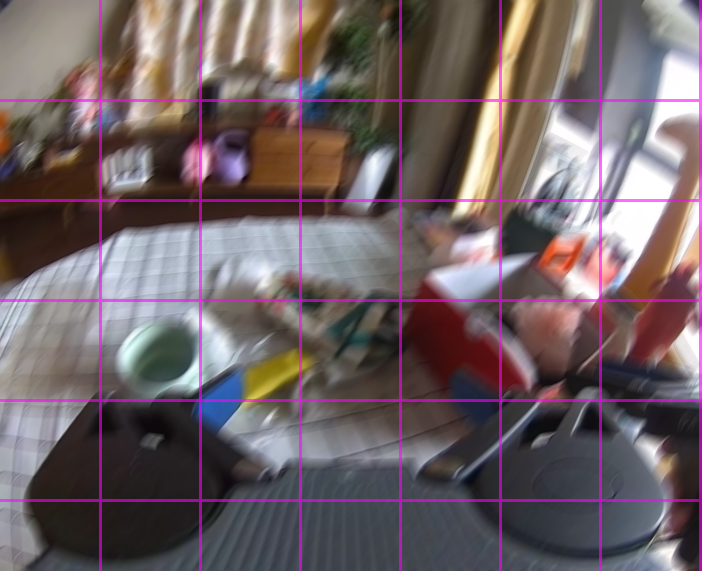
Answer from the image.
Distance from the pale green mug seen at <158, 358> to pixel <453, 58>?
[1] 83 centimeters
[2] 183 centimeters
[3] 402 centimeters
[2]
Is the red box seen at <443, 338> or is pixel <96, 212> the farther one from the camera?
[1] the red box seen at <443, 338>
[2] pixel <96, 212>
[2]
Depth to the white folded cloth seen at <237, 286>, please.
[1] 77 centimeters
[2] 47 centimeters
[2]
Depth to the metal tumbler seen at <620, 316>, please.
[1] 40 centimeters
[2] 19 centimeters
[1]
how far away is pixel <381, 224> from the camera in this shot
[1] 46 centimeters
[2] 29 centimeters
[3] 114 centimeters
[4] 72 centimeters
[4]
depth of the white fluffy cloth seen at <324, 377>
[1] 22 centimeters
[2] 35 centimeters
[2]
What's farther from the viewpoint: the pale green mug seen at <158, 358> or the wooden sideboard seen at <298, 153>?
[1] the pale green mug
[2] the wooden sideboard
[2]
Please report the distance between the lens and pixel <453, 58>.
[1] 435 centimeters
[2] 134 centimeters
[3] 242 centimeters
[2]
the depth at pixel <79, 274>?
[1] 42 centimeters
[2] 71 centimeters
[1]
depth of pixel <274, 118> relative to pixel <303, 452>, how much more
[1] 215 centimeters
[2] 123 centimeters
[2]
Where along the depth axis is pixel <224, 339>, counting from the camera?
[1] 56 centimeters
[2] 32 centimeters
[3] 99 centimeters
[2]
